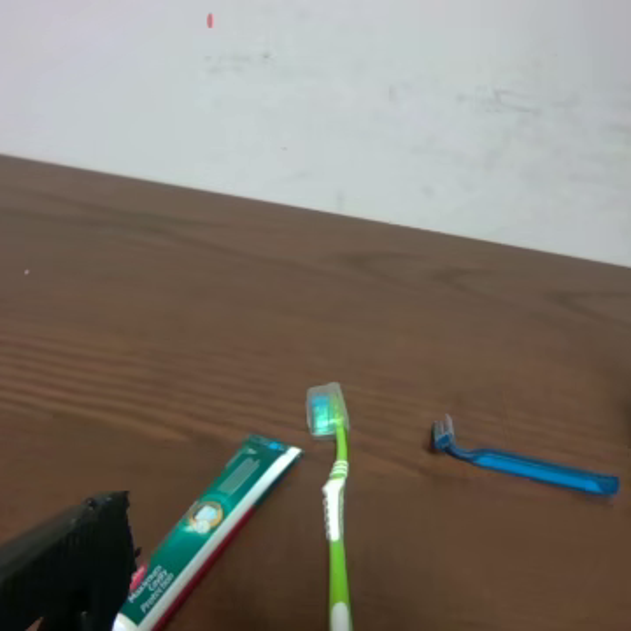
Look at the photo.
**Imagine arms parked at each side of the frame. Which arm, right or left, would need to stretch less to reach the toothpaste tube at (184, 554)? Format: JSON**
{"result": "left"}

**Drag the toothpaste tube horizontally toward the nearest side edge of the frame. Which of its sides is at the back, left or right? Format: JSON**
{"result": "right"}

